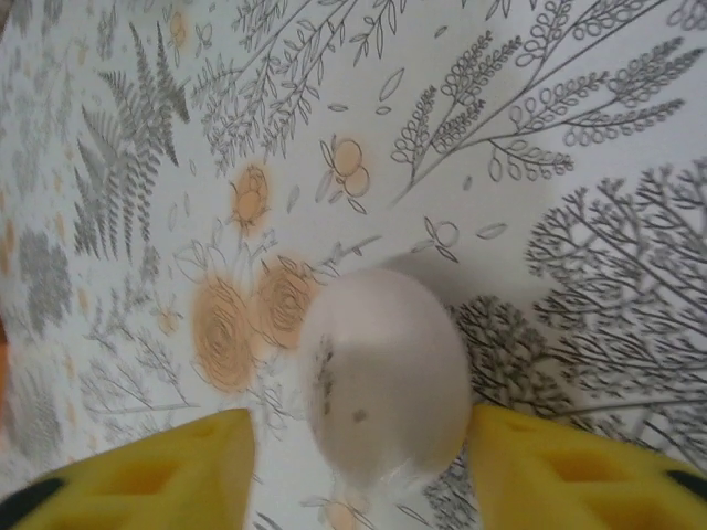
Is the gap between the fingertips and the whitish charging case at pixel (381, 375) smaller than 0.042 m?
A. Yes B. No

A

